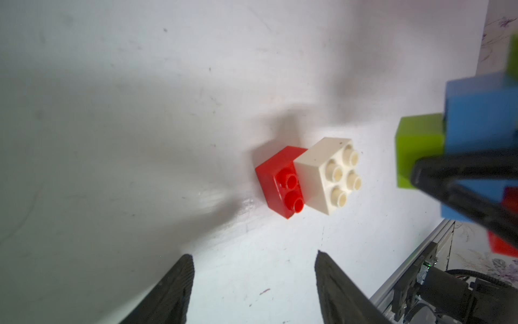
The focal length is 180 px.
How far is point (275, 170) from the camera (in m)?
0.103
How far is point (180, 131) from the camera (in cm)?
8.8
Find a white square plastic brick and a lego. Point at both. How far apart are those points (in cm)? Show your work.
White square plastic brick: at (328, 177), depth ≈ 9.5 cm
Lego: at (276, 172), depth ≈ 10.1 cm
Difference in the image plane ≈ 2.7 cm
Depth difference = 10.1 − 9.5 = 0.6 cm
Distance = √(difference in the image plane² + depth difference²) = √(2.7² + 0.6²) = 2.8 cm
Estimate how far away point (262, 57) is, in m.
0.104
